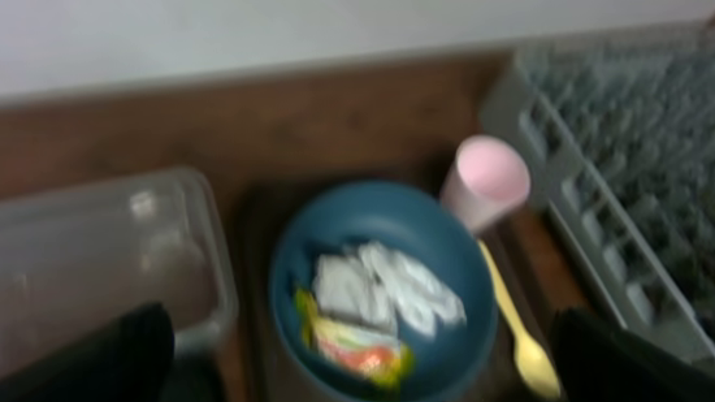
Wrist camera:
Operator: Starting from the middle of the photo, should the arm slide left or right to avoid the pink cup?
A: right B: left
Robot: B
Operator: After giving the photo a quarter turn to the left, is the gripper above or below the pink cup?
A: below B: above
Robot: A
